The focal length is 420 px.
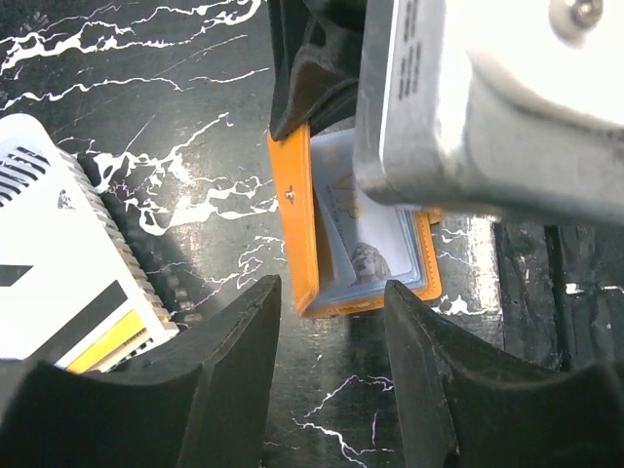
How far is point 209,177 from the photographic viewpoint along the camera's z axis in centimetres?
27.0

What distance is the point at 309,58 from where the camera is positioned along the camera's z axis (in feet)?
0.399

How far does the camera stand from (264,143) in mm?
267

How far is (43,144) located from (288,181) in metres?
0.155

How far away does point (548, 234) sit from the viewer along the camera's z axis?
0.231 meters

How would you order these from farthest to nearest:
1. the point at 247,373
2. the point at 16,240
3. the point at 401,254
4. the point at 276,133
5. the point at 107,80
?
the point at 107,80 → the point at 16,240 → the point at 401,254 → the point at 276,133 → the point at 247,373

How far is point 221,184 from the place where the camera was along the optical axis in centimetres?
26.8

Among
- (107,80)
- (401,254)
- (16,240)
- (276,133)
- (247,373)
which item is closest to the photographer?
(247,373)

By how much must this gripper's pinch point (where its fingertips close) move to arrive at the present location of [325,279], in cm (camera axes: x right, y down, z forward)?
(0.1, 0.4, 6.8)

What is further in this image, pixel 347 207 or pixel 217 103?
pixel 217 103

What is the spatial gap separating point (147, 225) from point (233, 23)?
0.146m

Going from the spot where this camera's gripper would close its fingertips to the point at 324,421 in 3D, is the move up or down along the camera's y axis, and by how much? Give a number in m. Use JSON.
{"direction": "down", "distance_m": 0.085}

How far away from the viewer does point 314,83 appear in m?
0.143

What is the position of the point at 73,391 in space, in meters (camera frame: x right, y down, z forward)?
(-0.023, 0.015, 0.041)

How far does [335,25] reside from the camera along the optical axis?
98 mm

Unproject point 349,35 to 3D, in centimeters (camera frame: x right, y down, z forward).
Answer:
(0.9, -4.7, 9.9)

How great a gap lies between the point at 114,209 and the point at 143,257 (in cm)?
4.0

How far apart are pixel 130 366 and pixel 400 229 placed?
0.175 metres

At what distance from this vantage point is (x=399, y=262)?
0.747 ft

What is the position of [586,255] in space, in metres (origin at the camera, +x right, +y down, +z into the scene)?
(0.151, 0.012, 0.222)

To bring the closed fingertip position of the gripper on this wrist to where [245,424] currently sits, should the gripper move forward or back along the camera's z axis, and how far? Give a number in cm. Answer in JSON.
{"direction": "back", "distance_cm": 5.4}

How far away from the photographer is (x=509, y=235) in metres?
0.235

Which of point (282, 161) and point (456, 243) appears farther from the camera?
point (456, 243)

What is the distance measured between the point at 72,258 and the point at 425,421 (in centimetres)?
23.0

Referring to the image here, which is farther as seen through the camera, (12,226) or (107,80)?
(107,80)

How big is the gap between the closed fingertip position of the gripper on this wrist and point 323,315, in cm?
8.9

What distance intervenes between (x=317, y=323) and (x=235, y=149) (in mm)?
120
